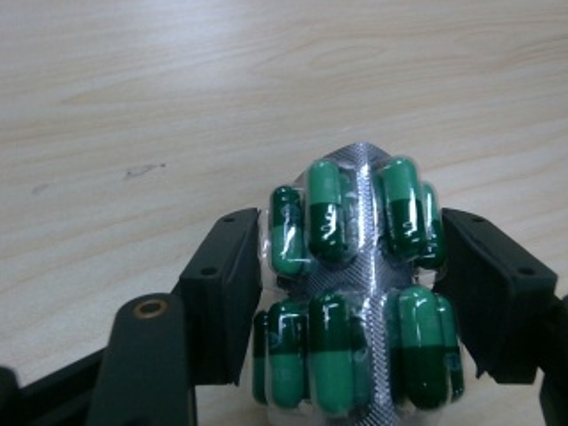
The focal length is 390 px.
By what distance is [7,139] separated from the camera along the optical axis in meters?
0.148

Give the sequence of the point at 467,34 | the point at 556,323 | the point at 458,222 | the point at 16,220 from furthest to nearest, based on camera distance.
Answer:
1. the point at 467,34
2. the point at 16,220
3. the point at 458,222
4. the point at 556,323

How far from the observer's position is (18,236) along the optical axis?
13.3 cm

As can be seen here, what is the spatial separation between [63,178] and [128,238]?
3.4 centimetres

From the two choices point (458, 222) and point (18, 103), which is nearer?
point (458, 222)

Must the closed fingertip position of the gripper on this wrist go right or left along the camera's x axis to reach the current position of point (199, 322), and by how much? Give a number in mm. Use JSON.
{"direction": "left", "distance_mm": 36}

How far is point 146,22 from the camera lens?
0.175m

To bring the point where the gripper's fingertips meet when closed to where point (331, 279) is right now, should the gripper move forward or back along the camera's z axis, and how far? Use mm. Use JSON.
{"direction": "back", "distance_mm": 30}

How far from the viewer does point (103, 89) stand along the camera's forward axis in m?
0.159

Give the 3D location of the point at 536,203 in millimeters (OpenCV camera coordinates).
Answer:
(101, -4, 145)

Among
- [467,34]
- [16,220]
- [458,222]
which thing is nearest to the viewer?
[458,222]

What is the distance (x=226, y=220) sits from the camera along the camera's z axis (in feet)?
0.312

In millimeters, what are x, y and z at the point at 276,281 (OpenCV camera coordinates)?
(-2, 16, 89)

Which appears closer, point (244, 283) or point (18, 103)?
point (244, 283)

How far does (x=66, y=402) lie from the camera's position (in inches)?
2.53

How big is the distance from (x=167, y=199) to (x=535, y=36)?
0.195 metres

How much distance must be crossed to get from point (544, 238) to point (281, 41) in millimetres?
138

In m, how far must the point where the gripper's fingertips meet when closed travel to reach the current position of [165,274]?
0.062

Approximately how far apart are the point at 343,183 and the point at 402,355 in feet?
0.127

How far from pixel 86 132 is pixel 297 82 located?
8.5 cm

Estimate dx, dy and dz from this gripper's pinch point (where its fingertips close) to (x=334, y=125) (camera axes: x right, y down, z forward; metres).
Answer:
(0.001, -0.044, 0.045)

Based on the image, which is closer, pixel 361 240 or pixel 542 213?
pixel 361 240

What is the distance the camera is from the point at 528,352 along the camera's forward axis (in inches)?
2.68

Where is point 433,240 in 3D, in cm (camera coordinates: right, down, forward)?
(3.4, 0.6, 8.4)

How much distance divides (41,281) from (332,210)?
10.0 cm

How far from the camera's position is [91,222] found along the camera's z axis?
0.136 m

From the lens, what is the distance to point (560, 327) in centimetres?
6.1
